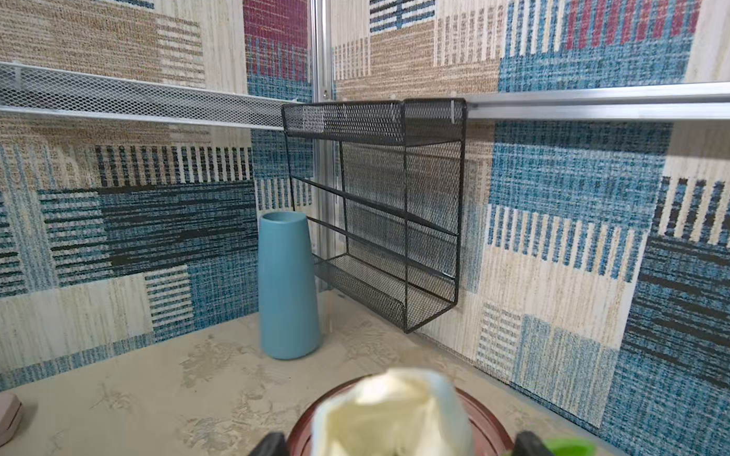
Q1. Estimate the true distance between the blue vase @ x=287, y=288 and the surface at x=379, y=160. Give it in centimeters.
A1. 29.7 cm.

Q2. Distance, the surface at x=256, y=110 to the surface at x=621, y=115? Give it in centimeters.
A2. 60.4 cm.

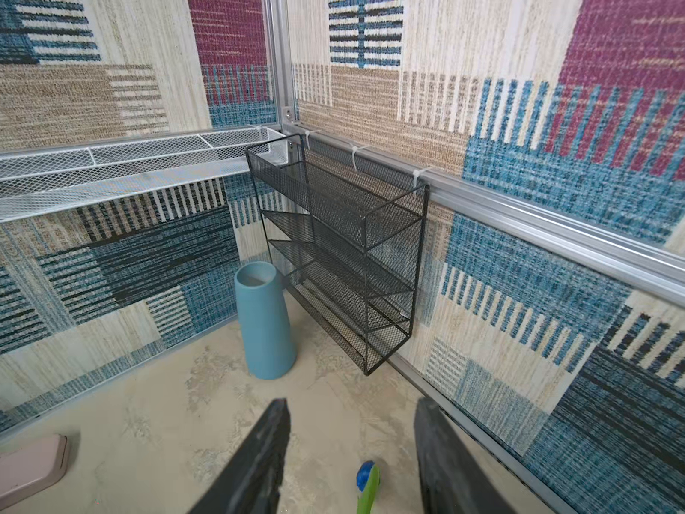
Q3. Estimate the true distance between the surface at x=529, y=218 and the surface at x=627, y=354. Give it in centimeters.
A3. 19.2 cm.

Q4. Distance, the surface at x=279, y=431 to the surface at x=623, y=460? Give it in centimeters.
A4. 50.7 cm.

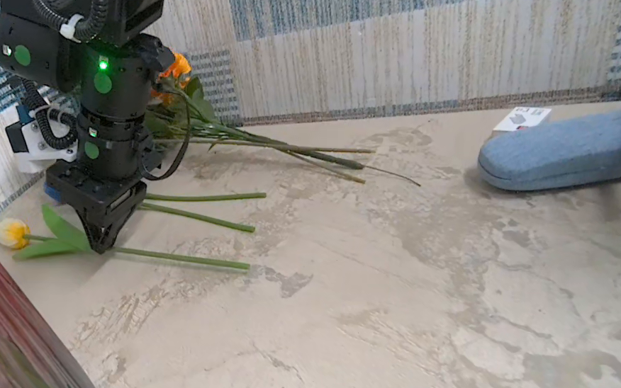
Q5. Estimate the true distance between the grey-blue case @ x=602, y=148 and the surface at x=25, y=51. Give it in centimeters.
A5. 46.0 cm.

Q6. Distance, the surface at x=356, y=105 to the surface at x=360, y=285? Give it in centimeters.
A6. 37.9 cm.

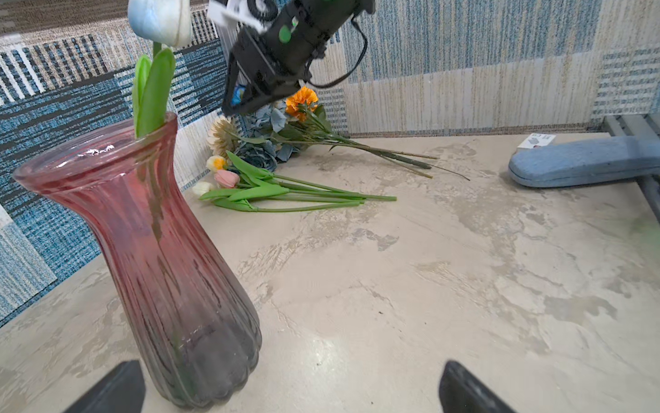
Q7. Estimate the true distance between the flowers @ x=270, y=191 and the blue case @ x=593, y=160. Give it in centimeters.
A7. 43.0 cm.

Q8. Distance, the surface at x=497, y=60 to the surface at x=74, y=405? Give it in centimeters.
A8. 68.2 cm.

